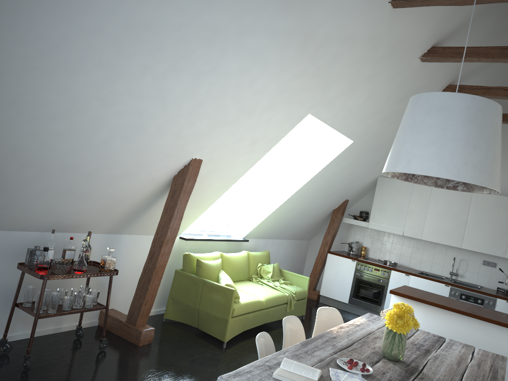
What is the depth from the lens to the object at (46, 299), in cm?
353.9
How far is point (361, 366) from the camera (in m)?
2.499
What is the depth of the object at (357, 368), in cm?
251.4
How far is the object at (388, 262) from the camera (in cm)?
751.3
